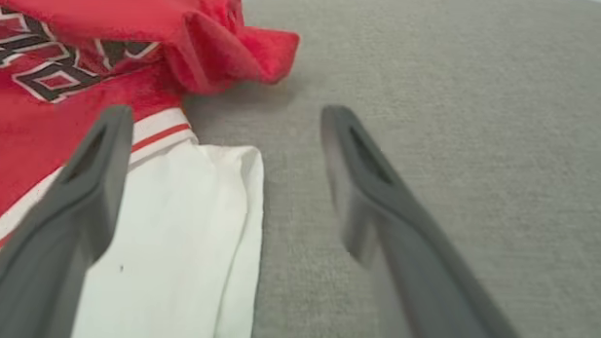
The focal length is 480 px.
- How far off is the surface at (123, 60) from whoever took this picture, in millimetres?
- about 233 millimetres
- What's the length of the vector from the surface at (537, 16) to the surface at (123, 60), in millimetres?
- about 337 millimetres
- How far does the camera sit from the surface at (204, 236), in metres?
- about 0.203 metres
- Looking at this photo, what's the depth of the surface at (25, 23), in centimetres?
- about 20.7 centimetres
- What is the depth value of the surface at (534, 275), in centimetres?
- about 21.8 centimetres
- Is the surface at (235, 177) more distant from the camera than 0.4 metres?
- nope
